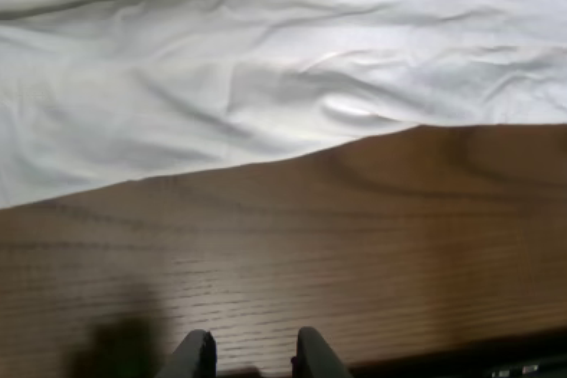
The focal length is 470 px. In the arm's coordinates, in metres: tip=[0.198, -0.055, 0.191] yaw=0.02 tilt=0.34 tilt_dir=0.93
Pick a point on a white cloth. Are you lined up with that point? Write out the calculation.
White cloth: pixel (255, 66)
Where the gripper would land: (173, 180)
Error right in the image ≈ 0.048 m
Error up in the image ≈ 0.069 m
Image right, in the arm's axes = (cos(yaw), sin(yaw)) = (cos(0.02), sin(0.02)) = (1.000, 0.020)
Image up, in the arm's axes = (-sin(yaw), cos(yaw)) = (-0.020, 1.000)
Move = error right × image right + error up × image up = 0.048 × (1.000, 0.020) + 0.069 × (-0.020, 1.000) = (0.047, 0.070) m
New position = tip + move = (0.198, -0.055) + (0.047, 0.070) = (0.245, 0.015) m
Length of the move = √(0.047² + 0.070²) = 0.084 m
Lined up (within 0.02 m)? 0.084 ≥ 0.02, so no
